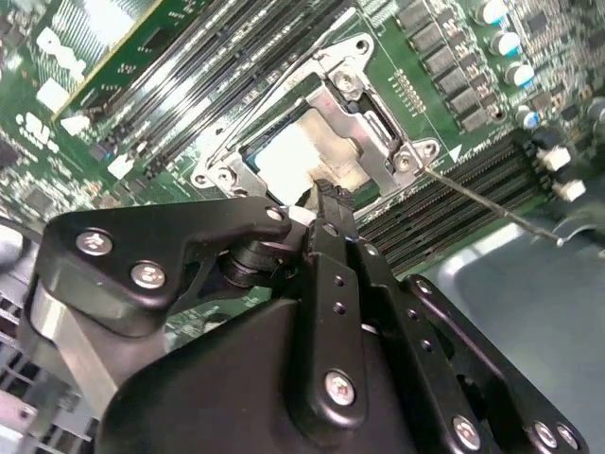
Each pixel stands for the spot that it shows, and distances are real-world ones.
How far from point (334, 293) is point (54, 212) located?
0.18 metres

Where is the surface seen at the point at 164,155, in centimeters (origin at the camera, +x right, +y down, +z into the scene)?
(-6.3, -3.2, 17.4)

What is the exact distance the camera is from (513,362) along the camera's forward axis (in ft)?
0.50

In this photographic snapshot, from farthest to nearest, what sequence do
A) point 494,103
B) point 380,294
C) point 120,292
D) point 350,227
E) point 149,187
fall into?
point 149,187 > point 494,103 > point 350,227 > point 380,294 > point 120,292

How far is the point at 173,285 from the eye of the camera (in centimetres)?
7.1

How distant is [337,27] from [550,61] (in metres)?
0.09

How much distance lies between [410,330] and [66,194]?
7.11 inches

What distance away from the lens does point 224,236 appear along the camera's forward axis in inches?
3.71

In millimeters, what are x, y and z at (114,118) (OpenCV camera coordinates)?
(-81, -47, 163)

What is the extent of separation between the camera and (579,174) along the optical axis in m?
0.18

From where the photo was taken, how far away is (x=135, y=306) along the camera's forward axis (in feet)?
0.21

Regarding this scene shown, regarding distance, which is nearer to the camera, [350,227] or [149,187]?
[350,227]

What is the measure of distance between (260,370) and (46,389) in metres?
0.17

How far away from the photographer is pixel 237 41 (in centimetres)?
14.8

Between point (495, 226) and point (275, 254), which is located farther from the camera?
point (495, 226)

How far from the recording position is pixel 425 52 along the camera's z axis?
151 mm

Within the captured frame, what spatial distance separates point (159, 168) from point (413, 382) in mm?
145

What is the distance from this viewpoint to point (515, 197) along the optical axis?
185 millimetres

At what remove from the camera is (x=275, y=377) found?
0.07 metres

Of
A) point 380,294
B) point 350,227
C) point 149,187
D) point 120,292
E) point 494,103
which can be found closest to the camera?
point 120,292

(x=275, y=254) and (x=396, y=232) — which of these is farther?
(x=396, y=232)

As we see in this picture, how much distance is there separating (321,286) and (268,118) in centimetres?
10.0

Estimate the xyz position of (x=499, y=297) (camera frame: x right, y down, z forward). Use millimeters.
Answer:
(94, 34, 176)
